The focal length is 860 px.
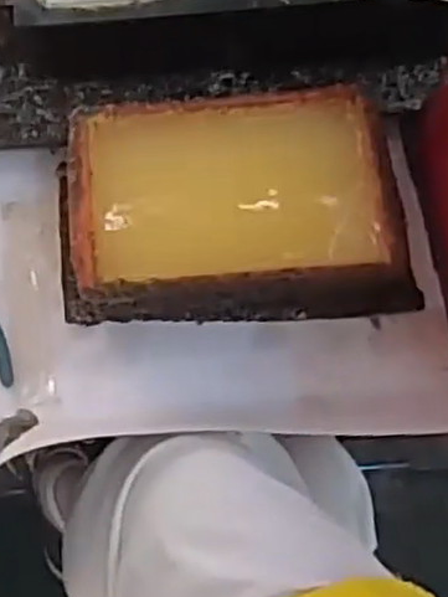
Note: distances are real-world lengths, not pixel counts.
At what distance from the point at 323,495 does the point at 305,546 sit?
0.18 m

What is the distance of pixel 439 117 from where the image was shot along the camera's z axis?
1.834 feet

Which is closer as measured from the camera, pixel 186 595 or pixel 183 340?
pixel 186 595

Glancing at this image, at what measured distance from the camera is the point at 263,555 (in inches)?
19.03

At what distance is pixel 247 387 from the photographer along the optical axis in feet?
1.87

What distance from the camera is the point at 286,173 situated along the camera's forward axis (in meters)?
0.56

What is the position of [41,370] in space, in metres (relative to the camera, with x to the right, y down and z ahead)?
(-0.118, 0.045, 0.558)

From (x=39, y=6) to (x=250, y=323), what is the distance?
0.845 ft

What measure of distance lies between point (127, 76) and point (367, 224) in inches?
8.91

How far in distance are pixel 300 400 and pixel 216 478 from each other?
3.67 inches

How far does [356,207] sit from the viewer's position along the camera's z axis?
1.807ft

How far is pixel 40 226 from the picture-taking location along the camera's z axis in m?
0.59

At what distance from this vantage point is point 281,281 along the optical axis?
52.9 centimetres

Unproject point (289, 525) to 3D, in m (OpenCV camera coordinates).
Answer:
(0.034, 0.119, 0.491)

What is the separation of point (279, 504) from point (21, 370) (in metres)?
0.18

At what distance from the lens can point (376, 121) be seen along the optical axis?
1.848ft

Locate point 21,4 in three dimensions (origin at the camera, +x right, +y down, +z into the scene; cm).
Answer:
(-13.8, -20.1, 55.8)

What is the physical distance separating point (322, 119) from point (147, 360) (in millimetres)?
196

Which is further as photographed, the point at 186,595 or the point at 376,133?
the point at 376,133

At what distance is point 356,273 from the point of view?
53.1 cm
